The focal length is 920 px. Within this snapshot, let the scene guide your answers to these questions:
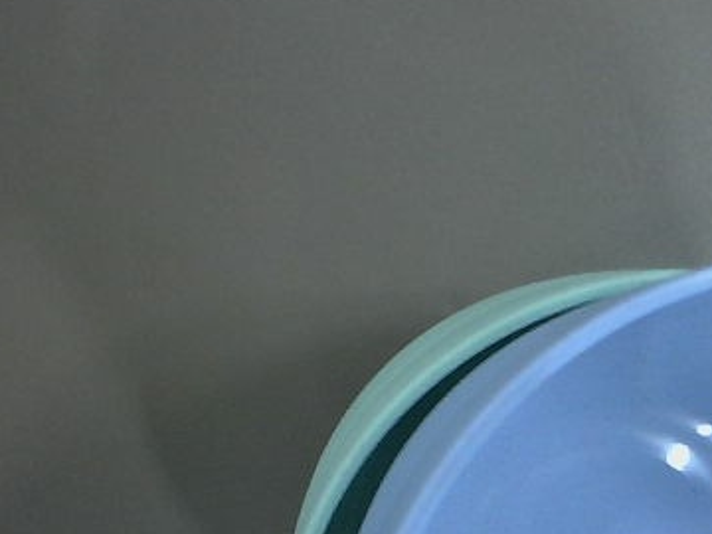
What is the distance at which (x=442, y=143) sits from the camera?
23.6cm

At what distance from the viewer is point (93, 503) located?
0.236m

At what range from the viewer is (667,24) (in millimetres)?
241

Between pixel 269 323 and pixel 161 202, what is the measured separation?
0.137 feet

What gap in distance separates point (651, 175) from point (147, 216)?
13.1 cm

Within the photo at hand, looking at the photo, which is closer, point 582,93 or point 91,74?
point 91,74

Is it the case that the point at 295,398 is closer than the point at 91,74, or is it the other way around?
the point at 91,74

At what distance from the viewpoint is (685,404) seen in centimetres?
21.6

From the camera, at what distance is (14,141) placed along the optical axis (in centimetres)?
21.6

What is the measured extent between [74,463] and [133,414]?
0.020 metres

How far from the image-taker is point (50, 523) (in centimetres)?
23.4

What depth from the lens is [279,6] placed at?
222mm

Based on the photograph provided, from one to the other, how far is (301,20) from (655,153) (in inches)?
3.89

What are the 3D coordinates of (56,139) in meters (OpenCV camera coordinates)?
(-0.073, -0.031, 0.218)

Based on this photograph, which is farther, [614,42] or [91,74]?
[614,42]

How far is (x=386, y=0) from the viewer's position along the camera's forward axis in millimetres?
227

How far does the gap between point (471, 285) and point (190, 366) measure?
7.6cm

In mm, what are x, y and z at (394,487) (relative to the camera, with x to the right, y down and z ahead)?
(7, 44, 189)

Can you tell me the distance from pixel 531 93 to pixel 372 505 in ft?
0.363

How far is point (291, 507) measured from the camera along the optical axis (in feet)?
0.808

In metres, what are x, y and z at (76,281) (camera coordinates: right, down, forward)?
(-0.070, 0.004, 0.225)
